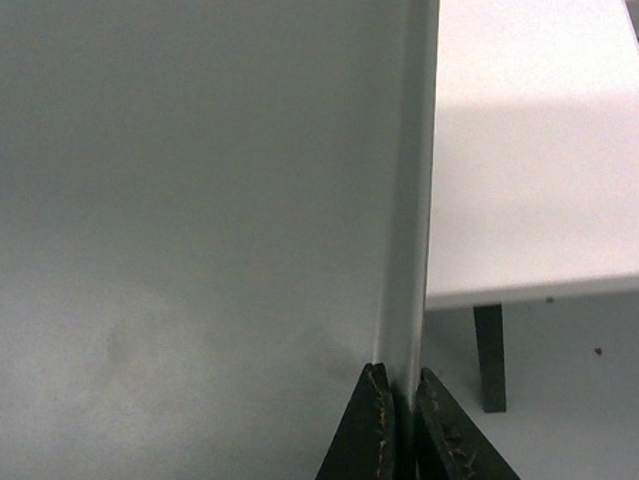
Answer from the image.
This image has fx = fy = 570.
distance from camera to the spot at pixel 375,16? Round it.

14 centimetres

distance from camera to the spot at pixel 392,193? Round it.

12 centimetres

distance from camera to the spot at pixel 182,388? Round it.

11 centimetres

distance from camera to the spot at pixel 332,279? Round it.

11 centimetres

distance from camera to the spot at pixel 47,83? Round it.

15 centimetres

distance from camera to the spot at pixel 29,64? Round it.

16 centimetres

